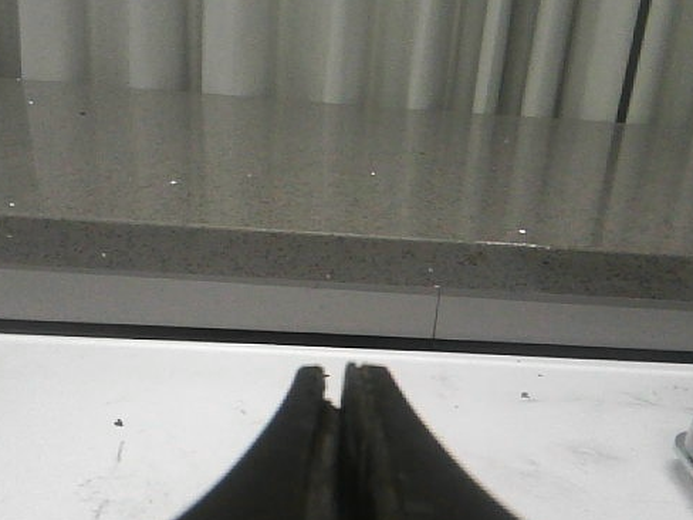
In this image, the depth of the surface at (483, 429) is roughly 459 millimetres.
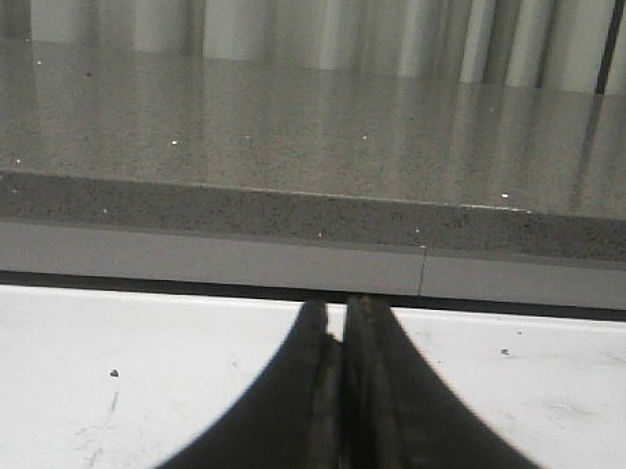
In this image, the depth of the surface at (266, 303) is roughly 547 millimetres.
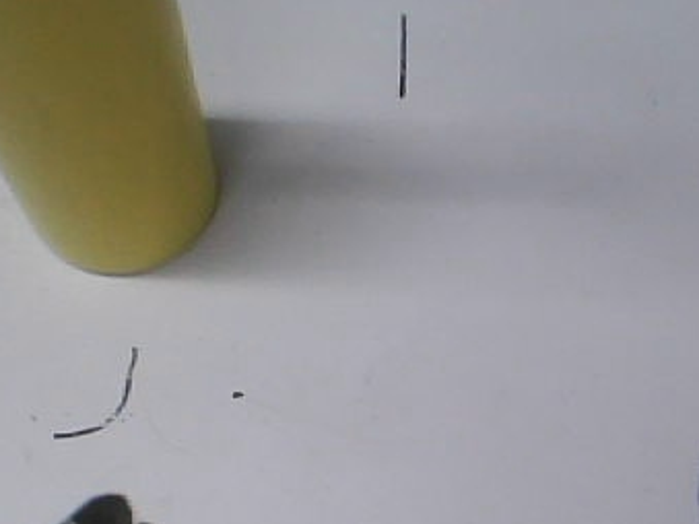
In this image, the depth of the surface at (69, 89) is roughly 252 millimetres.
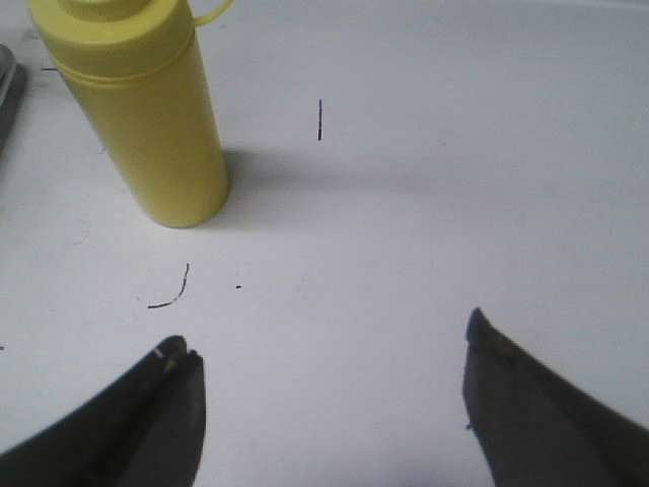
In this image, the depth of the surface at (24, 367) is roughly 302 millimetres.
